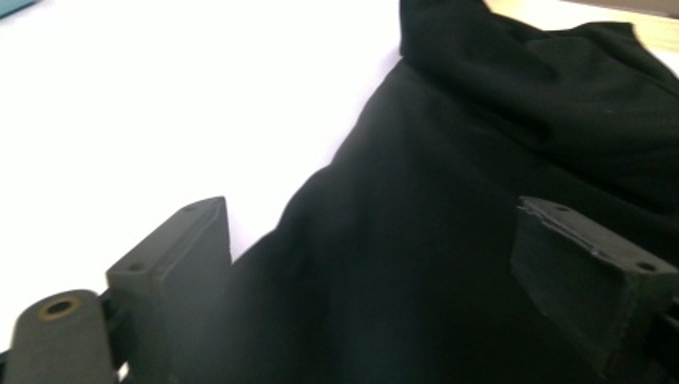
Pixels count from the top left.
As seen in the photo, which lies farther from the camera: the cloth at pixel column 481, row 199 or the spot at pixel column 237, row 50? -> the spot at pixel column 237, row 50
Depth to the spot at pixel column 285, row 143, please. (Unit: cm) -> roughly 18.4 cm
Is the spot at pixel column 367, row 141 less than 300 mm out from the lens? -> yes
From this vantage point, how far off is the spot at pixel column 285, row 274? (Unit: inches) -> roughly 5.3 in
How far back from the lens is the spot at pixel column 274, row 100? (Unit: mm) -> roughly 206 mm
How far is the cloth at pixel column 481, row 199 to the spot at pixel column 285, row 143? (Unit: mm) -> roughly 100 mm
